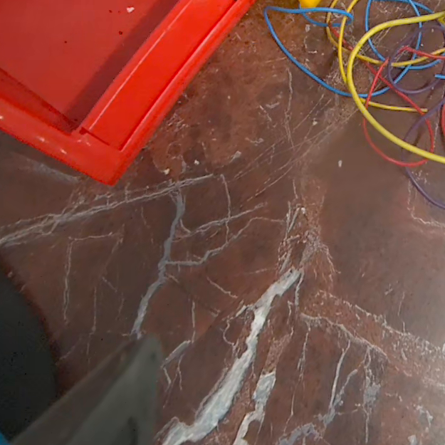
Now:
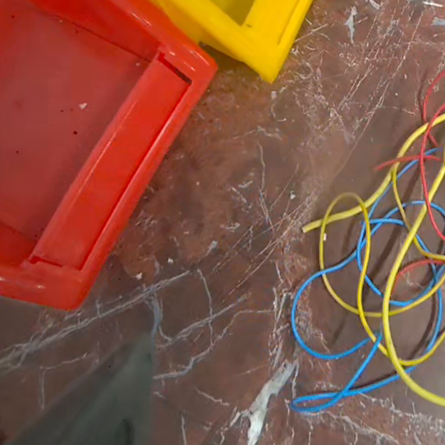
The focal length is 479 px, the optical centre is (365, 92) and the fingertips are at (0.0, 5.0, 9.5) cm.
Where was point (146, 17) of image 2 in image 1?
out of view
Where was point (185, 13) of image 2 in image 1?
out of view
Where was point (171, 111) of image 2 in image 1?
[215, 23]
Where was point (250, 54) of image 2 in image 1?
out of view
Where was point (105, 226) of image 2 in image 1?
[145, 115]
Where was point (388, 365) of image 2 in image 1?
[385, 286]
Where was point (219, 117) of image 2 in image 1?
[255, 40]
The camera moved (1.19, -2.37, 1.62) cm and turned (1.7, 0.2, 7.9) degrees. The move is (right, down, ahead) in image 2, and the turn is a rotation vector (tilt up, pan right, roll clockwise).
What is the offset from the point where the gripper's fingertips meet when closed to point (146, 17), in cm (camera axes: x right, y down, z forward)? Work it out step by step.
In image 1: out of view, so can't triangulate
Depth ~ 20.9 cm
Right of the camera ~ -9.6 cm
Down from the camera ~ -3.1 cm
Offset = (right, down, depth) - fingertips = (-9.6, -3.1, 20.9) - (0.0, 5.0, 9.5) = (-9.6, -8.1, 11.4) cm
If I closed now, would that point be between the fingertips? no
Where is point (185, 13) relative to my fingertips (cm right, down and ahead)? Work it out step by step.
In image 1: out of view, so can't triangulate
Depth ~ 20.4 cm
Right of the camera ~ -7.7 cm
Down from the camera ~ -3.1 cm
Offset = (right, down, depth) - fingertips = (-7.7, -3.1, 20.4) - (0.0, 5.0, 9.5) = (-7.7, -8.1, 10.9) cm
If I closed now, would that point be between the fingertips? no
